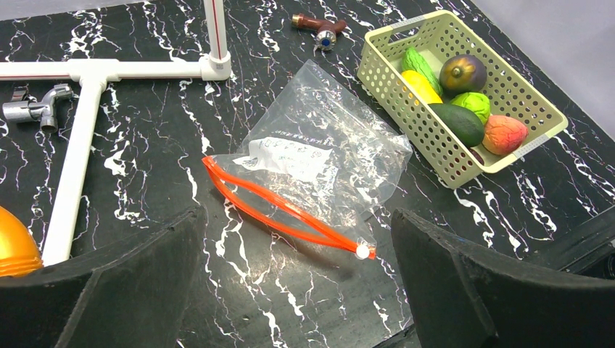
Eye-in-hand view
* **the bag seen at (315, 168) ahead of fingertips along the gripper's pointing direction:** 158 mm.
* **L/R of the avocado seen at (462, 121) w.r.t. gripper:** Right.
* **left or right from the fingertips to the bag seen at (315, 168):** Right.
